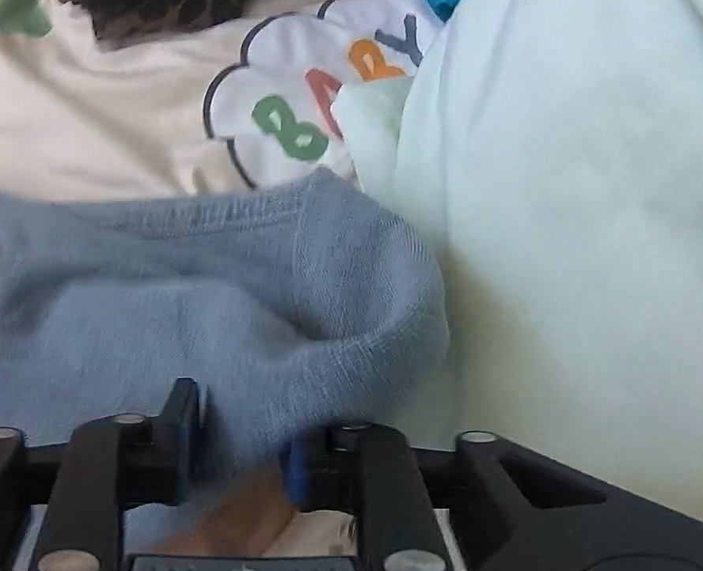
Question: Determine the distance from point column 584, row 450 to point column 117, row 163. (Unit: inches) Digits only.
Answer: 9.5

Question: Please estimate how far point column 85, row 533 lies from point column 605, row 172. (Unit: inches) Digits only.
Answer: 6.9

Question: Distance of point column 248, row 101 from the lens in inches? Digits only.
Answer: 11.4

Question: Using depth, how far is point column 248, row 101 from point column 649, row 312 in inches? Digits only.
Answer: 8.6

Question: From where this photo was taken, how far away is point column 311, row 497 in inches? Digits only.
Answer: 3.5

Question: Which of point column 649, row 312 and point column 117, row 163 is the camera farther from?
Answer: point column 117, row 163

